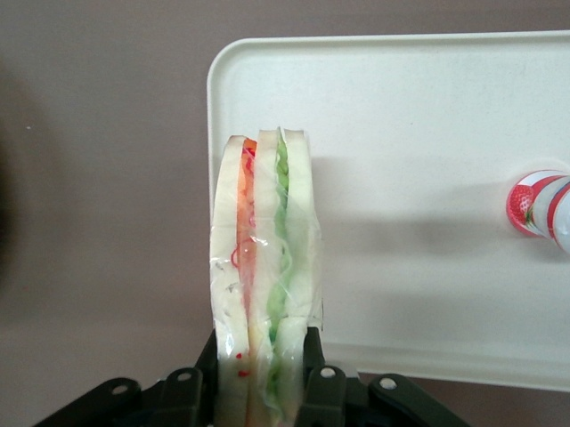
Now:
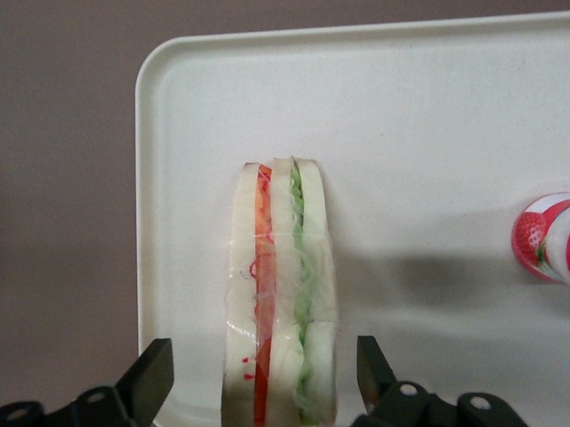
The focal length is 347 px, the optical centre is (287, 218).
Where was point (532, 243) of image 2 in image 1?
[522, 208]
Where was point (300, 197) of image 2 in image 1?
moved
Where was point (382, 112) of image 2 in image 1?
[412, 105]
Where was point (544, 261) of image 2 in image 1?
[530, 222]
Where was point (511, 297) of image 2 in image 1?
[504, 248]
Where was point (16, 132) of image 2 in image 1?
[93, 115]
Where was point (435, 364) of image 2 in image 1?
[445, 298]
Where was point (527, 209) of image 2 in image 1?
[520, 182]
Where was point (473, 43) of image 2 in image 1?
[487, 50]
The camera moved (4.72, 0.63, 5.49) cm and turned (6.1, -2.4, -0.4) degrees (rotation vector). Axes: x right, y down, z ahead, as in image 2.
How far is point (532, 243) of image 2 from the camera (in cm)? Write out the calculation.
Match in image 1: (522, 208)
Lens distortion: small
Without the rotation = (522, 208) rotated by (-6.1, 2.4, 0.4) degrees = (545, 247)
Parallax in x = 545 - 532 = 13 px
Pixels from centre = 545 - 287 = 258 px
Depth = (focal length * move right - pixels from centre * move ahead) / parallax = (347 * 4.72 - 258 * 5.49) / 13 = (1637.84 - 1416.42) / 13 = 221.42 / 13 = 17.0 cm
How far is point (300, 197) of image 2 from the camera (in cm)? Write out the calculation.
Match in image 1: it moved, so can't triangulate
Depth by eye ≈ 15.4 cm
